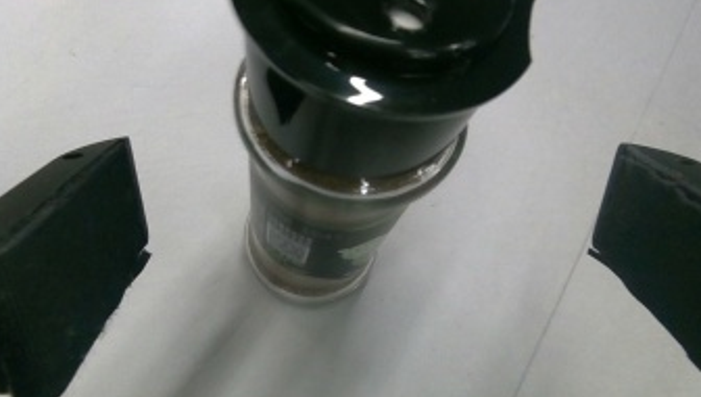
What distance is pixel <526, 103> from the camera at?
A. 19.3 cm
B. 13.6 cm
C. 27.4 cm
A
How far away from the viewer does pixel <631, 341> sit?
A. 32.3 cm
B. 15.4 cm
B
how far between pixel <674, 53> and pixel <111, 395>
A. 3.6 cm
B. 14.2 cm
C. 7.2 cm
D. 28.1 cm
D
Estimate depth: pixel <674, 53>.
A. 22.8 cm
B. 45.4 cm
A
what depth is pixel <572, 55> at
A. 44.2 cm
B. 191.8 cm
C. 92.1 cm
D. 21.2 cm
D
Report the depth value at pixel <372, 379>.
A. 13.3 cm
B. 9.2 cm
A
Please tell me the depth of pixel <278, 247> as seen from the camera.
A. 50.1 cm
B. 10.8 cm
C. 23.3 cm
B
